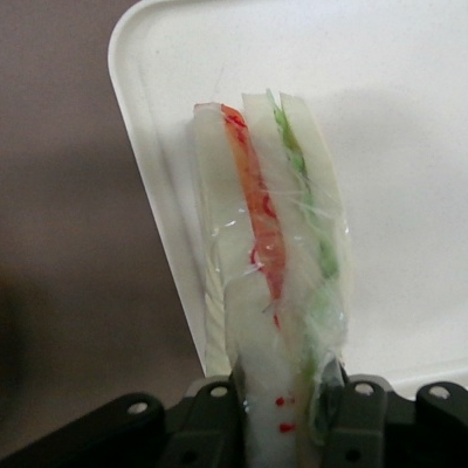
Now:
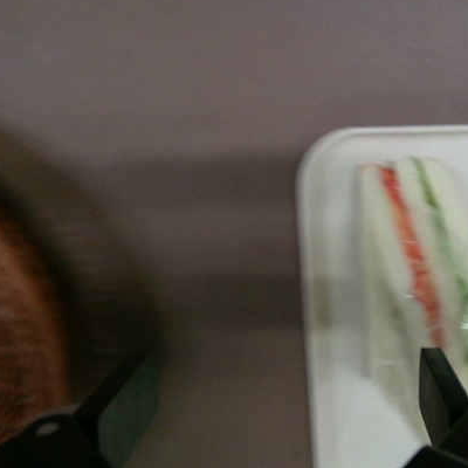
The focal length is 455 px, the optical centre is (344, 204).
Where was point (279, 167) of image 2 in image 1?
[90, 66]
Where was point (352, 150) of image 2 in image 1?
[168, 32]
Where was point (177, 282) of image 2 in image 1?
[8, 219]
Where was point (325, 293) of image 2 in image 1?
[177, 204]
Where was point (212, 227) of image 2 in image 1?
[31, 149]
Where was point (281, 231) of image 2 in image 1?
[112, 141]
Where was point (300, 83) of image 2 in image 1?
out of view
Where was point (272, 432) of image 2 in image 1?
[160, 367]
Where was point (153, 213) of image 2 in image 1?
out of view
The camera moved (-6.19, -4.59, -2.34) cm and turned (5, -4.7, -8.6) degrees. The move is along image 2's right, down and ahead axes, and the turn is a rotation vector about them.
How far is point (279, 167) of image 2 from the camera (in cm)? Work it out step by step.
Match in image 1: (90, 66)
Lens distortion: small
With the camera's turn undone = (90, 66) rotated by (-5, 4.7, 8.6) degrees = (161, 81)
Parallax in x = 161 - 279 = -118 px
Pixels from centre = 161 - 344 = -183 px
Depth = (focal length * move right - pixels from centre * move ahead) / parallax = (455 * (-6.19) - (-183) * (-2.34)) / (-118) = (-2816.45 - 428.22) / (-118) = -3244.67 / (-118) = 27.5 cm
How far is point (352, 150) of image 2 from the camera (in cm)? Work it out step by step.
Match in image 1: (168, 32)
Lens distortion: small
With the camera's turn undone = (168, 32) rotated by (-5, 4.7, 8.6) degrees = (237, 60)
Parallax in x = 237 - 352 = -115 px
Pixels from centre = 237 - 344 = -107 px
Depth = (focal length * move right - pixels from centre * move ahead) / parallax = (455 * (-6.19) - (-107) * (-2.34)) / (-115) = (-2816.45 - 250.38) / (-115) = -3066.83 / (-115) = 26.7 cm
